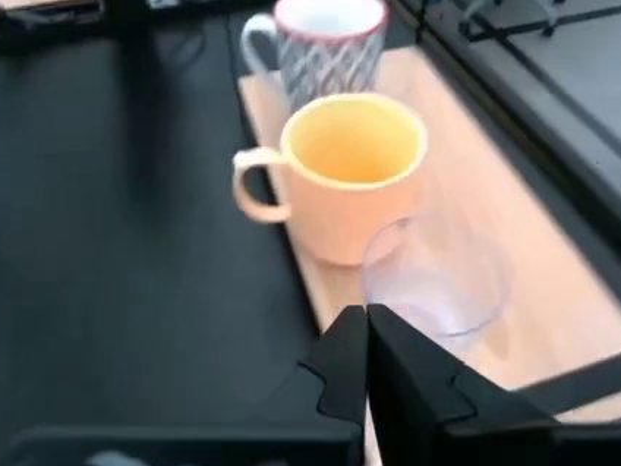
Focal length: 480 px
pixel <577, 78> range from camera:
178.1 cm
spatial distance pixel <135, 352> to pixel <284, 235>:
15.2 cm
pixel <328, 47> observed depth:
33.1 cm
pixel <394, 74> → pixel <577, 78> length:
164.8 cm
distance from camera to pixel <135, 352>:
34.8 cm
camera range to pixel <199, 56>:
58.2 cm
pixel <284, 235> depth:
41.6 cm
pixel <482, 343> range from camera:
30.5 cm
